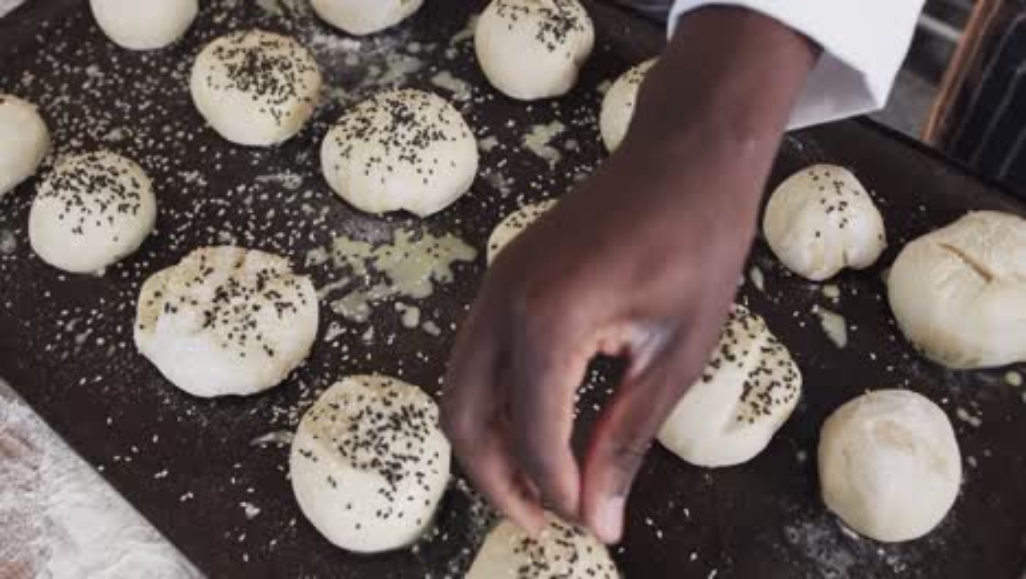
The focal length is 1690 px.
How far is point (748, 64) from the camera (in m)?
0.446
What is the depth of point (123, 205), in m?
0.724
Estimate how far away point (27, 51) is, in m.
0.818
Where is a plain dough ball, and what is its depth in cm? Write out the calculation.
Pixel: (226, 321)
Opposite edges: (137, 327), (316, 314)
Size in pixels = √((316 - 137)² + (327 - 314)²) = 179 px
Actual size ≈ 7.3 cm
Distance = focal length · actual size / size in pixels = 1690 · 7.3 / 179 = 68.9 cm
